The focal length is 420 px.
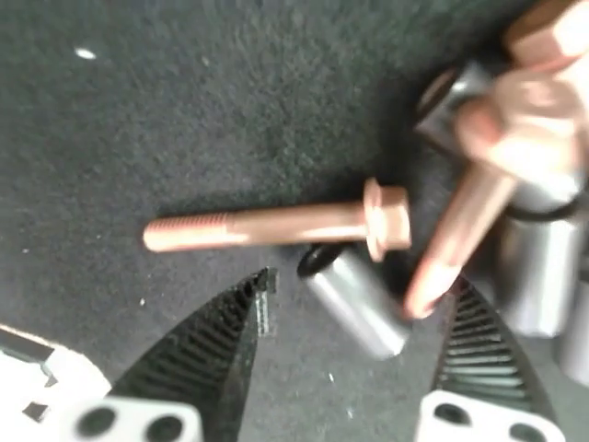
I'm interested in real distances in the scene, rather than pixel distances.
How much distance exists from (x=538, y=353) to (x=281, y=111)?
11.9 cm

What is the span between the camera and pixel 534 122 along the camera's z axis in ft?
0.292

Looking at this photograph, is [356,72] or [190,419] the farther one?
[356,72]

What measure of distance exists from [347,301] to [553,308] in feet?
0.185

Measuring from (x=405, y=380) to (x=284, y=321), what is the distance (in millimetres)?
54

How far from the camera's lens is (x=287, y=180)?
0.412 ft

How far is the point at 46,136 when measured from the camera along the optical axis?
0.410ft

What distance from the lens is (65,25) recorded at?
0.111 meters

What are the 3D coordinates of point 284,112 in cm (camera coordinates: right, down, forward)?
(-0.2, -2.8, 11.5)

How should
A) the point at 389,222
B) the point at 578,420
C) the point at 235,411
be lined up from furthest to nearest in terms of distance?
the point at 578,420 > the point at 389,222 > the point at 235,411

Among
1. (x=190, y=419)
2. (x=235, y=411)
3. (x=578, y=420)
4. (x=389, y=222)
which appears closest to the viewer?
(x=190, y=419)

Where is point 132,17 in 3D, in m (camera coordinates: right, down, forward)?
(-0.041, -0.050, 0.108)

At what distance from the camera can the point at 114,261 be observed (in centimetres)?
14.6

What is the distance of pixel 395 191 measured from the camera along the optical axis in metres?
0.117

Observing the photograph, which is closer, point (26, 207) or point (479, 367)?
point (479, 367)

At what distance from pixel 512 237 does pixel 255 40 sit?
3.31 inches

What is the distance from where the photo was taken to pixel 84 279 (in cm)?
15.2

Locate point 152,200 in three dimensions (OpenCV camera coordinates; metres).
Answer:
(-0.044, -0.005, 0.132)

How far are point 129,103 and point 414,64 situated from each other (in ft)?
0.256

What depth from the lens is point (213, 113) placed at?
0.117 metres

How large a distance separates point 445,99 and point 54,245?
13.2 cm

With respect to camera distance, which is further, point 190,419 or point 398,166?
point 398,166

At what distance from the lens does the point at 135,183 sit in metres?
0.130
